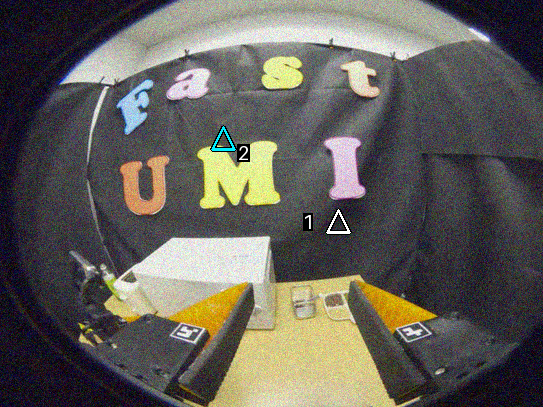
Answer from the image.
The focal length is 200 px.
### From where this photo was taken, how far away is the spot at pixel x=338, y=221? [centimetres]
81.6 centimetres

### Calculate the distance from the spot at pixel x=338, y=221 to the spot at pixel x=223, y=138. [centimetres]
66.8 centimetres

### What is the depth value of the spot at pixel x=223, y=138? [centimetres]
78.9 centimetres

